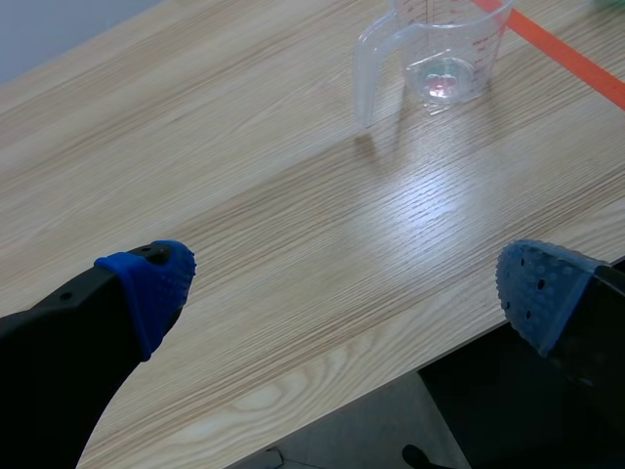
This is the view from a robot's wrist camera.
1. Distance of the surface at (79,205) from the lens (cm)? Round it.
39cm
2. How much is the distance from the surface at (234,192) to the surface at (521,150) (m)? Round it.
0.24m
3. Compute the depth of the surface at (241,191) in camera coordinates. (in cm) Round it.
35cm
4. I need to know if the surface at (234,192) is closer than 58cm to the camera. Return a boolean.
true
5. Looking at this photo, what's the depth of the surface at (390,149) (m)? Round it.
0.33m
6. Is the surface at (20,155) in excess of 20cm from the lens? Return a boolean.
true
